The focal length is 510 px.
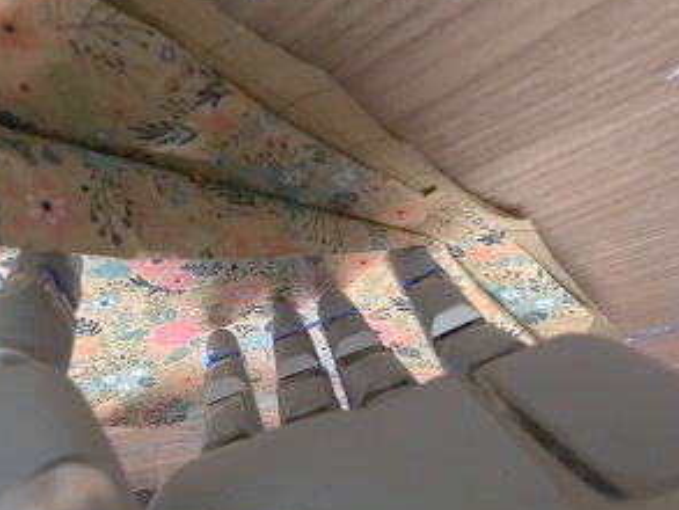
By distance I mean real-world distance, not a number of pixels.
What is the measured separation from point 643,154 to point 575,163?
0.059 feet

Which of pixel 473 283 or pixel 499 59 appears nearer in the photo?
pixel 499 59

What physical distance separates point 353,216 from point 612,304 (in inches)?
6.47

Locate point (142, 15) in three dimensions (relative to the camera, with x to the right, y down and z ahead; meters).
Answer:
(-0.037, -0.041, 0.092)

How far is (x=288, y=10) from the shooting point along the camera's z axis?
0.10 metres

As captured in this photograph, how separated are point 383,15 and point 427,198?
2.32 inches

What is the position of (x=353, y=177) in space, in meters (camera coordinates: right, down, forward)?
(0.002, -0.019, 0.143)

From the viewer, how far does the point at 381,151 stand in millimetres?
141

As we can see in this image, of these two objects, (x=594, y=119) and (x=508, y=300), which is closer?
(x=594, y=119)

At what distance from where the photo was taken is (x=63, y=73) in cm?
9.1

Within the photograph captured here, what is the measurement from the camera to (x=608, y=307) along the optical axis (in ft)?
0.88

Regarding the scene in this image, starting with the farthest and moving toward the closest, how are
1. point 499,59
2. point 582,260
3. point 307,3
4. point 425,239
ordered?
1. point 582,260
2. point 425,239
3. point 499,59
4. point 307,3

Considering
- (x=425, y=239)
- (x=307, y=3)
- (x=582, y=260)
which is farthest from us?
(x=582, y=260)

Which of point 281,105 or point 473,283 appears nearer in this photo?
point 281,105

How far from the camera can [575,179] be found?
0.574 ft

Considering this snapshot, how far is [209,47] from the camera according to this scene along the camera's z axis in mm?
103

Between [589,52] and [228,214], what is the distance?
3.42 inches

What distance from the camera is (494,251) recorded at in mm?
195

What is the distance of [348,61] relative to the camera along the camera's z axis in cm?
11.9

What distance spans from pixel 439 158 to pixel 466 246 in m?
0.04

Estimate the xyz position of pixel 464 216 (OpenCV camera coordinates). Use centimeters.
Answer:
(3.6, -1.0, 17.2)

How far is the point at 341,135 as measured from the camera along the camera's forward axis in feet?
0.44

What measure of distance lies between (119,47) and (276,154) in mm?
45
